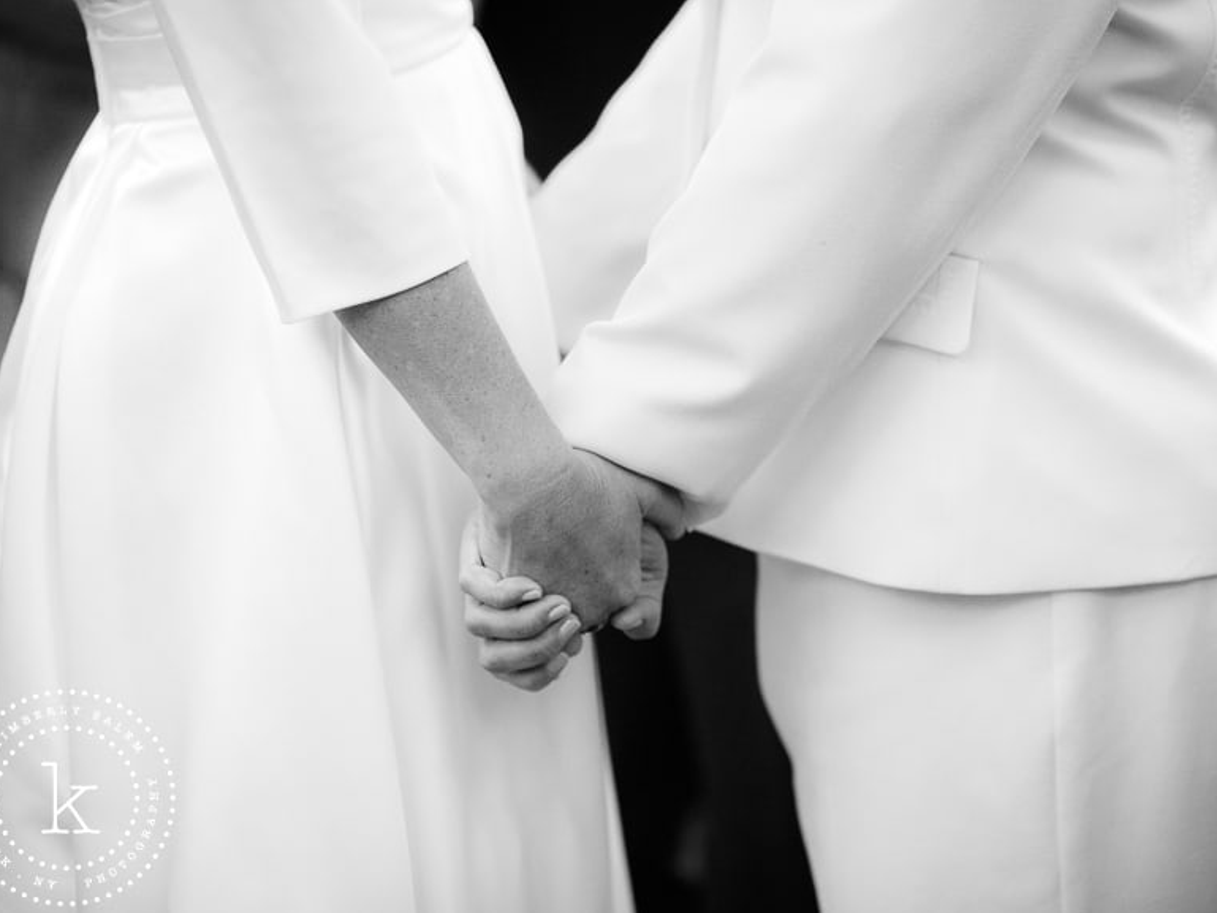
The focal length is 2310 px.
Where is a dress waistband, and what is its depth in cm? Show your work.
Location: (157, 79)
Endpoints: (90, 48), (470, 13)
Size in the image = sqrt((470 - 90)**2 + (48 - 13)**2) = 382 px
Real size ~ 26.0 cm
Depth = focal length * real size / size in the image = 2310 * 26.0 / 382 = 157.2 cm
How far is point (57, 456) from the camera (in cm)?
153.7
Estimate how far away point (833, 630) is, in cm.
167.8
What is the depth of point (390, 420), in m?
1.593
